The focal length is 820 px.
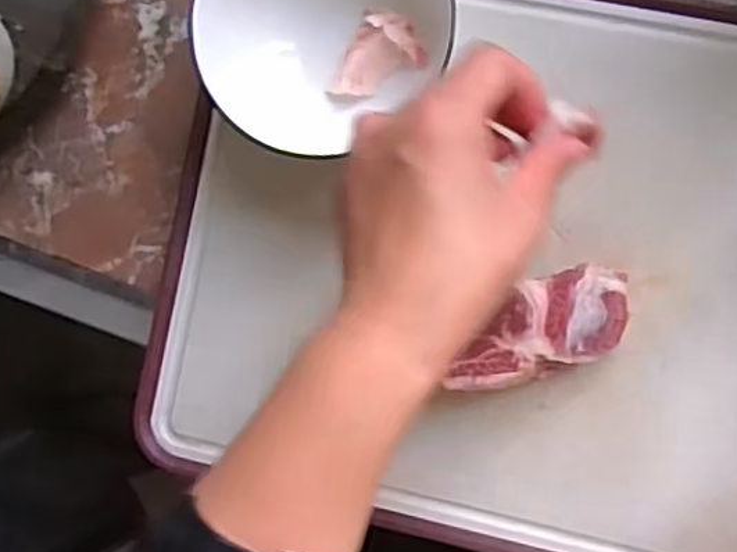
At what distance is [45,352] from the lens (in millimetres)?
1364

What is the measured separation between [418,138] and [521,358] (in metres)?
0.137

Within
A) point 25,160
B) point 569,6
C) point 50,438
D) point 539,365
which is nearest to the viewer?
point 539,365

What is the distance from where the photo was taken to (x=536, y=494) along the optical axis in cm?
41.5

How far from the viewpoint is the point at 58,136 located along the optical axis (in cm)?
52.2

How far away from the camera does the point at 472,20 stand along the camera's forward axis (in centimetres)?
41.9

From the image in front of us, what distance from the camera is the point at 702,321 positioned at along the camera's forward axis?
1.293 ft

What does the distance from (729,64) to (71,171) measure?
37.8cm

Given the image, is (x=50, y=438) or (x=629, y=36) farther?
(x=50, y=438)

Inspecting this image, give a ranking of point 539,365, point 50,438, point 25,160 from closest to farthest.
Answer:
1. point 539,365
2. point 25,160
3. point 50,438

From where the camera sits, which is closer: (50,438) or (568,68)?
(568,68)

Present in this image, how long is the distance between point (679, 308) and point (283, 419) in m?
0.226

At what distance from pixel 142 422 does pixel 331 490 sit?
235mm

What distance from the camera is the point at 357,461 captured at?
0.274 m

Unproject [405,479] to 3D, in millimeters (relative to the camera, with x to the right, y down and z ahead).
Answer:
(21, 103, 419)

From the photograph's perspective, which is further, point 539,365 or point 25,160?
point 25,160

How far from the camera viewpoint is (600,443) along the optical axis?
1.343 feet

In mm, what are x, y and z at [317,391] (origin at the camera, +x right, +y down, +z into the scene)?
(-14, 37, 269)

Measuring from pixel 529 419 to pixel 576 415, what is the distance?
0.025 metres

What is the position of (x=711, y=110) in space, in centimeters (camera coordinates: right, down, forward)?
(17.9, -8.7, 40.0)

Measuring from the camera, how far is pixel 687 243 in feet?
1.317

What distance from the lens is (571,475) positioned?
41.2 cm

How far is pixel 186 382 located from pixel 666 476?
10.55 inches
